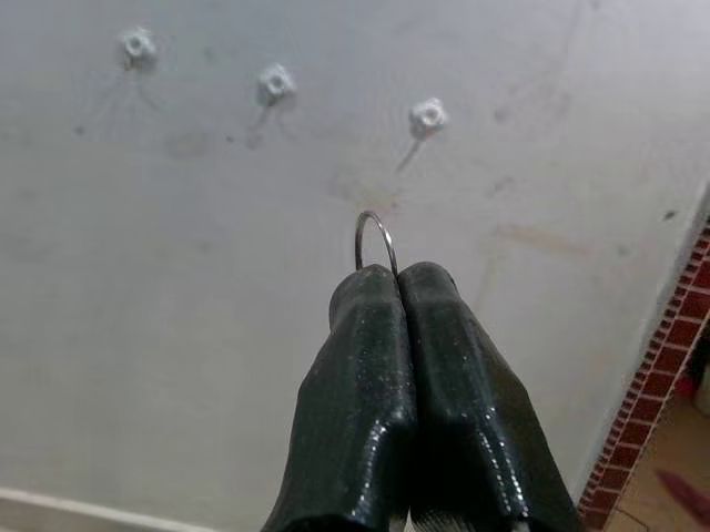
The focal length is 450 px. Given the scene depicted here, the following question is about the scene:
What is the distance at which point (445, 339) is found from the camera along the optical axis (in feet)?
0.216

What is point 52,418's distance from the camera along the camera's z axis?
868 mm

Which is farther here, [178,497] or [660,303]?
[178,497]

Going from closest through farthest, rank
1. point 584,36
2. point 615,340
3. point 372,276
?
point 372,276 → point 584,36 → point 615,340

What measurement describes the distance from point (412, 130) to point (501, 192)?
176mm

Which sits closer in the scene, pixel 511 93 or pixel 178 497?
pixel 511 93

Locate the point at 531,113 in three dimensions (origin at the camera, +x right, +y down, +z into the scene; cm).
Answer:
(27.0, -23.0, 69.1)

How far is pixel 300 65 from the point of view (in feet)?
2.231

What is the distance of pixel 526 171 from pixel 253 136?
43.5 cm

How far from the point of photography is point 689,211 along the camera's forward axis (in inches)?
28.14

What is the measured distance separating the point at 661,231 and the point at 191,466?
0.944 m

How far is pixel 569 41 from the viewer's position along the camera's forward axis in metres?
0.662

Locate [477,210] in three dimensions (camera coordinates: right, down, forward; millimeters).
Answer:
(194, -85, 725)

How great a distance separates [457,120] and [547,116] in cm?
13.7

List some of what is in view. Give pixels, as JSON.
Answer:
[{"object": "thin metal key ring", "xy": [376, 238]}]

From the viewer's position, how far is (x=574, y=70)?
0.670m

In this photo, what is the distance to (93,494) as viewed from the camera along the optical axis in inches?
35.58

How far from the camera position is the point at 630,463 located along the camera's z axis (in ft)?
2.630
